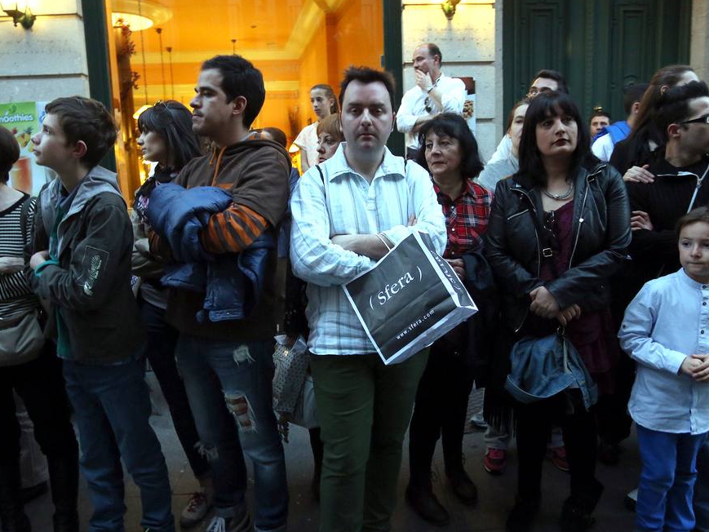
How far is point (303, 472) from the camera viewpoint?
13.3 ft

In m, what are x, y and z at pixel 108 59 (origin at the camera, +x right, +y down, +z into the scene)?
(-2.62, -2.21, 6.87)

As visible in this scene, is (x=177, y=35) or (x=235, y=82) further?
(x=177, y=35)

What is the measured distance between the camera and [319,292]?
8.91 feet

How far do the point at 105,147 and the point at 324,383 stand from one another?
5.04 feet

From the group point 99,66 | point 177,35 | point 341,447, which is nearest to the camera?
point 341,447

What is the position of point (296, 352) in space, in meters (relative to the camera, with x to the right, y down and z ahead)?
(-0.26, 0.39, 2.88)

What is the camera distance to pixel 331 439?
2687mm

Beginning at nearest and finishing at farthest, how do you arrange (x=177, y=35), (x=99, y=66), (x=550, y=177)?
(x=550, y=177) → (x=99, y=66) → (x=177, y=35)

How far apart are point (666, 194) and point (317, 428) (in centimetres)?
219

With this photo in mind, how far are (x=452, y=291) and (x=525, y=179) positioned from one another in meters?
1.08

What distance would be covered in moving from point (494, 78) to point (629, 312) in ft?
13.8

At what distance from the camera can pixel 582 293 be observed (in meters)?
2.94

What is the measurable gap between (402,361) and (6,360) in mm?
1816

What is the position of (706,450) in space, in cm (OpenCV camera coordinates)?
(172, 90, 305)

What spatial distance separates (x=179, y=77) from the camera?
27.5ft

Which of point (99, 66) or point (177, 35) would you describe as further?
point (177, 35)

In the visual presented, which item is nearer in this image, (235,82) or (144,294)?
(235,82)

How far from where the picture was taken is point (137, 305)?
3.18 m

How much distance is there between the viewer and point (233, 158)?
287 cm

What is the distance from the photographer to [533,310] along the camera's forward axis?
3.00 meters

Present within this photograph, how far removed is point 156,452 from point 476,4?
541 cm

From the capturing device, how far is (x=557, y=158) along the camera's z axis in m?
3.10
